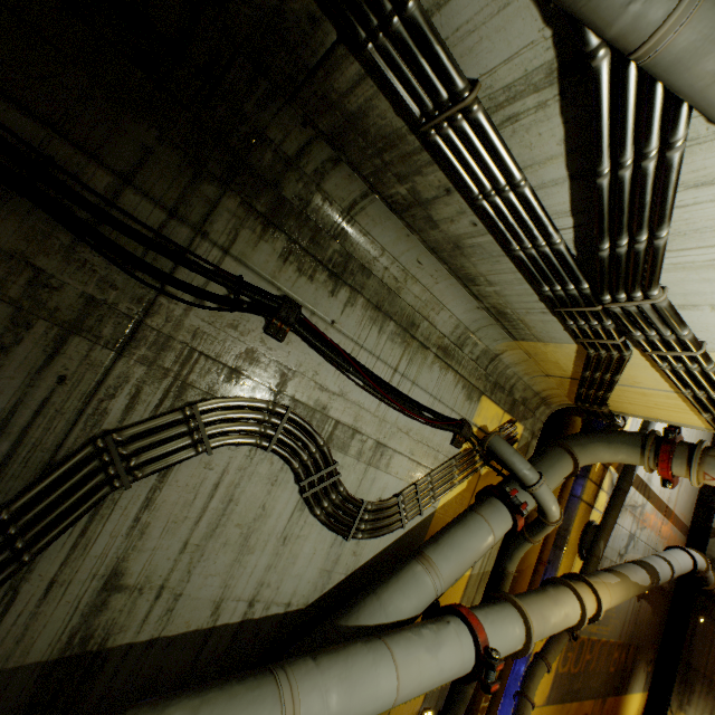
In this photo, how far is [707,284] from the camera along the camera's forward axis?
8.41ft

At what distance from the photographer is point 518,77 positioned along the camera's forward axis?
1.90 meters

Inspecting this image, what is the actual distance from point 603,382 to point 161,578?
5.14 meters

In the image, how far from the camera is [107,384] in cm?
261

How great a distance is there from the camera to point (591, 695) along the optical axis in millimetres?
8766

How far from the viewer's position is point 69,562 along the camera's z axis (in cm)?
258

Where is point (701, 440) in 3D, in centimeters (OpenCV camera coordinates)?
(467, 113, 486)

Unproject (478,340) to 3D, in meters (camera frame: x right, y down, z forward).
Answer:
(1.65, -0.24, 4.86)

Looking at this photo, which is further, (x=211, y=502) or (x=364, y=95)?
(x=211, y=502)

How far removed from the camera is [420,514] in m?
4.53

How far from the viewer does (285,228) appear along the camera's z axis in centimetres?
327

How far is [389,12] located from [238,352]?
2.46 m

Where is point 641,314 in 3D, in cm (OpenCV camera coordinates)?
(238, -36, 299)

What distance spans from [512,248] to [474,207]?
47 cm

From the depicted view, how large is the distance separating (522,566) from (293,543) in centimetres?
431

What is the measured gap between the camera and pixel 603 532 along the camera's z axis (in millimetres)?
7273

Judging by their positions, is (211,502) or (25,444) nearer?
(25,444)

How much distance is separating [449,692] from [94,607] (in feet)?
18.3

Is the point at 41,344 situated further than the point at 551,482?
No

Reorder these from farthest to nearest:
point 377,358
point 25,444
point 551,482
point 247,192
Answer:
point 551,482 > point 377,358 > point 247,192 > point 25,444

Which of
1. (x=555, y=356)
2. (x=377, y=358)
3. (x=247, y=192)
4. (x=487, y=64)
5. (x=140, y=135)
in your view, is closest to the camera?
(x=487, y=64)

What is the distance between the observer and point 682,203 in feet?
6.97

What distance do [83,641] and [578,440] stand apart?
6261 mm
